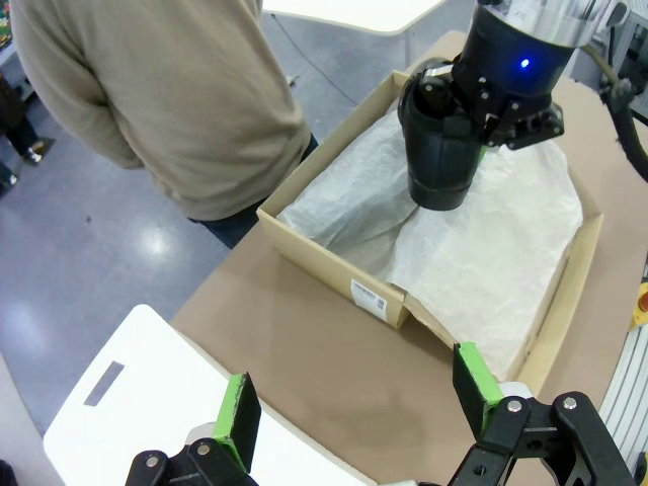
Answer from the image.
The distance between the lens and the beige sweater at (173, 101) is 0.489 m.
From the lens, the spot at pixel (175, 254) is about 1.725 m away.
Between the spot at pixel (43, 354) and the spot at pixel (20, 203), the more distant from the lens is the spot at pixel (20, 203).
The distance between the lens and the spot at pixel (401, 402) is 0.439 m.
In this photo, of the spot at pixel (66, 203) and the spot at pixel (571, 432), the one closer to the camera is the spot at pixel (571, 432).
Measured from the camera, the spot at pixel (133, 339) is 0.386 m away.
